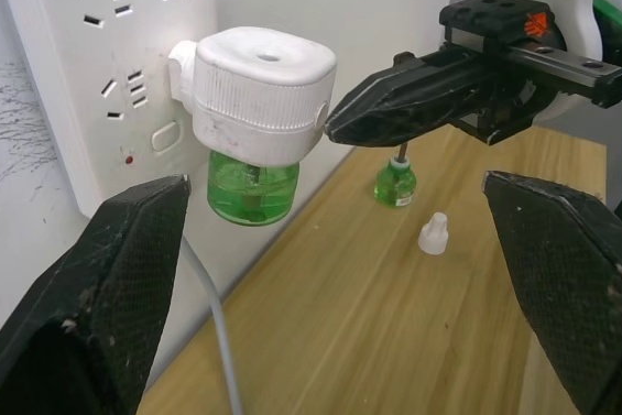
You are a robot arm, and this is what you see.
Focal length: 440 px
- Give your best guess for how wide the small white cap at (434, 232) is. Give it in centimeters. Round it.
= 3
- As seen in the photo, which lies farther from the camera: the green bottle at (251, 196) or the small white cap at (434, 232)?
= small white cap
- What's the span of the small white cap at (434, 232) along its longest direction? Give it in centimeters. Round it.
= 4
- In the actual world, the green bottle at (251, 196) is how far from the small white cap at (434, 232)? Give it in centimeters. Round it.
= 28
